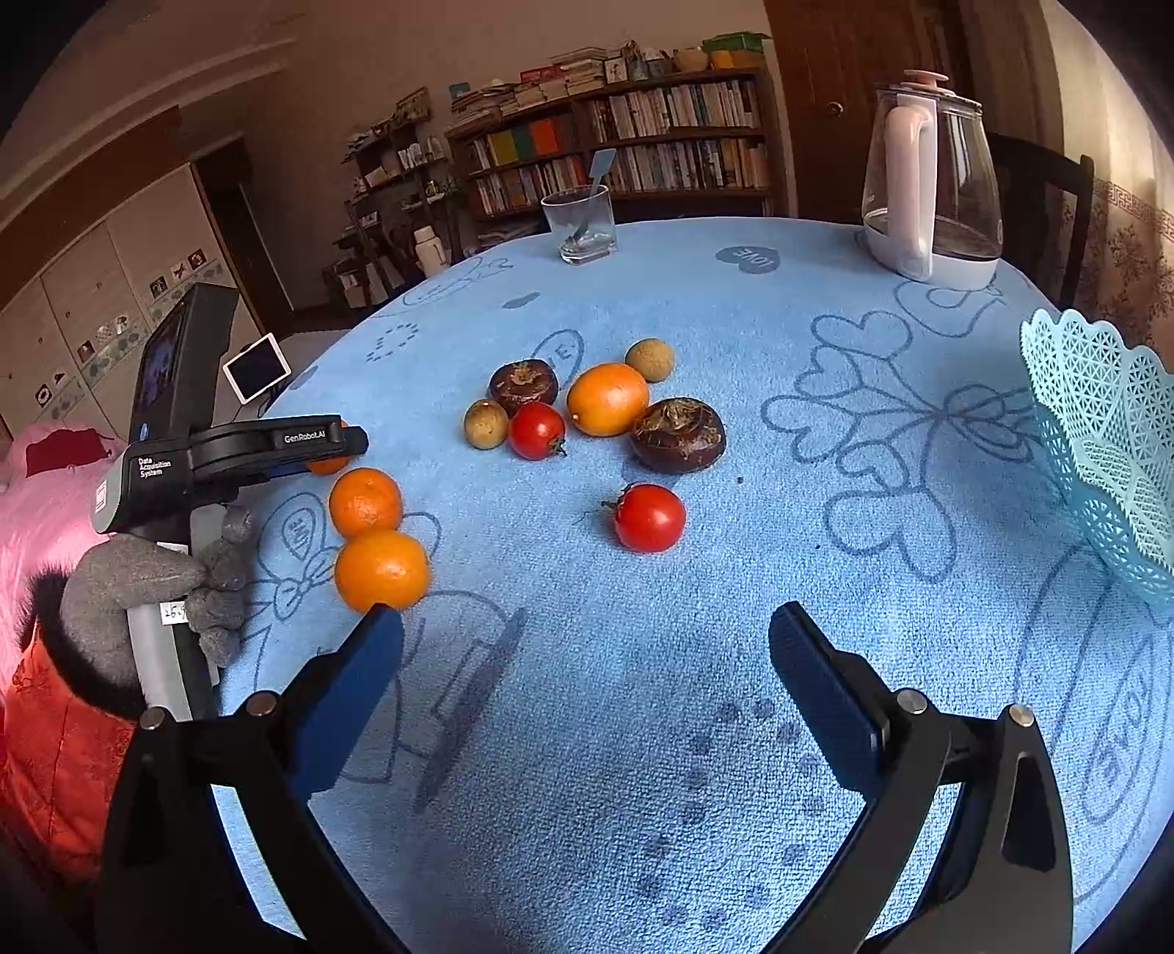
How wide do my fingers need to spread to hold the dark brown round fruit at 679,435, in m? About 0.043 m
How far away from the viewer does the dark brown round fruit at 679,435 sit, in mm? About 192 mm
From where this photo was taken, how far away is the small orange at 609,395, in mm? About 217 mm
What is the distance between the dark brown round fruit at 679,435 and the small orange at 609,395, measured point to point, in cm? About 4.4 cm
